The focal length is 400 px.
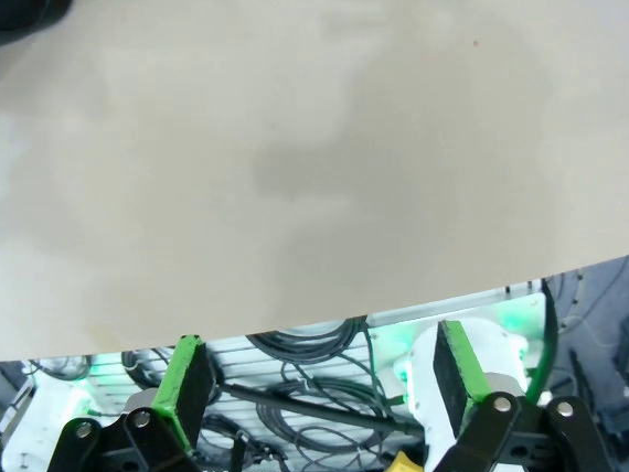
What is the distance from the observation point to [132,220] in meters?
0.30

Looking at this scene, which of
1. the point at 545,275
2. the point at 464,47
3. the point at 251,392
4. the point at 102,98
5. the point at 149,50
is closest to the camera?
the point at 464,47

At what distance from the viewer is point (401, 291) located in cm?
30.3

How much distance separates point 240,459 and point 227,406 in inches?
3.95

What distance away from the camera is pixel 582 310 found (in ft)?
4.50

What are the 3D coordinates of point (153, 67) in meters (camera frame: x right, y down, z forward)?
(-0.106, -0.112, 0.235)

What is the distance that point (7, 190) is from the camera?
304 mm

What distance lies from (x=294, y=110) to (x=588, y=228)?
0.23 meters

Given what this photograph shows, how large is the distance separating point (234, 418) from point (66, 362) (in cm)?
36.5

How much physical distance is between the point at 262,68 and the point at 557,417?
230 millimetres

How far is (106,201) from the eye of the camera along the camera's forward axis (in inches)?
11.62

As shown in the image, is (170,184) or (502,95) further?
(170,184)

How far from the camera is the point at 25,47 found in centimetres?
23.1

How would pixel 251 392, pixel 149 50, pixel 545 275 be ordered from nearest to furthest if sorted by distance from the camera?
pixel 149 50 < pixel 545 275 < pixel 251 392

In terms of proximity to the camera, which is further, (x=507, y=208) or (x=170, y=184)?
(x=170, y=184)

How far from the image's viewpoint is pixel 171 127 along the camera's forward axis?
0.26m

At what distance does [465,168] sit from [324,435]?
59.1cm

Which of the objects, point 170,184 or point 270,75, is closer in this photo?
point 270,75

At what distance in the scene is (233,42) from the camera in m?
0.22

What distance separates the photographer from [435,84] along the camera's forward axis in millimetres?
220

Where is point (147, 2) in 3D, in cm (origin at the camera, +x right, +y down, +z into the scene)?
(-10.7, -15.1, 21.2)

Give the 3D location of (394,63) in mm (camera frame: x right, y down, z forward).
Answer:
(47, -102, 217)

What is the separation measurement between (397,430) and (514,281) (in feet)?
1.36
